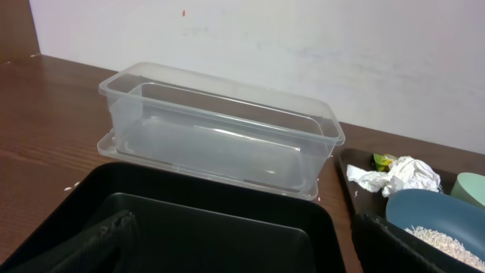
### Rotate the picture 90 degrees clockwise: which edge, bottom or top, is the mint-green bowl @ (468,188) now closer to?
bottom

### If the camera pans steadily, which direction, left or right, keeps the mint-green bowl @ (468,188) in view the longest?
right

